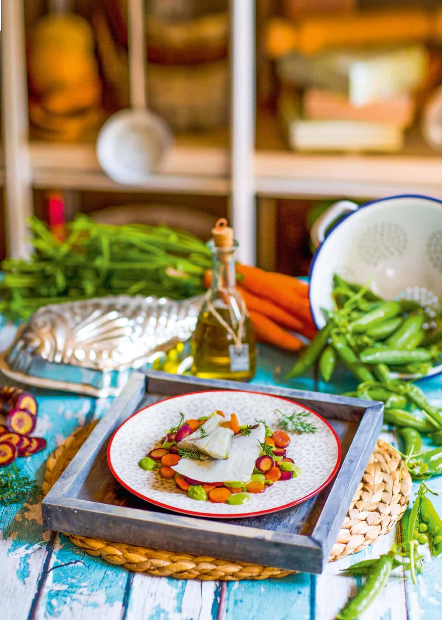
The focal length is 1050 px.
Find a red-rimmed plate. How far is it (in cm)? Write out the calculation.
Pixel: (247, 412)
Opposite edges: (107, 451), (340, 455)
Size in the image = √((340 − 107)² + (455 − 451)²) = 233 px
Physical size ≈ 25.6 cm
Distance from the camera = focal length × physical size ÷ size in the image = 1050 × 25.6 ÷ 233 = 115.4 cm
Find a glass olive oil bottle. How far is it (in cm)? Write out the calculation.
Pixel: (224, 318)
Opposite edges: (222, 218), (225, 378)
Size in the image = √((225 − 222)² + (378 − 218)²) = 160 px
Physical size ≈ 21.1 cm
Distance from the camera = focal length × physical size ÷ size in the image = 1050 × 21.1 ÷ 160 = 138.5 cm
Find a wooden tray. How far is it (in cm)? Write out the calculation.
Pixel: (196, 535)
Opposite edges: (47, 495), (359, 480)
Size in the image = √((359 − 47)² + (495 − 480)²) = 312 px
Physical size ≈ 31.9 cm
Distance from the camera = focal length × physical size ÷ size in the image = 1050 × 31.9 ÷ 312 = 107.4 cm
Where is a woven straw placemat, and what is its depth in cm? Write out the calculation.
Pixel: (353, 534)
Opposite edges: (67, 534), (405, 509)
Size in the image = √((405 − 67)² + (534 − 509)²) = 339 px
Physical size ≈ 35.6 cm
Distance from the camera = focal length × physical size ÷ size in the image = 1050 × 35.6 ÷ 339 = 110.3 cm
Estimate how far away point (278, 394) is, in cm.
127.0
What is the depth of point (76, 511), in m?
1.066
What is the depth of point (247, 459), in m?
1.102
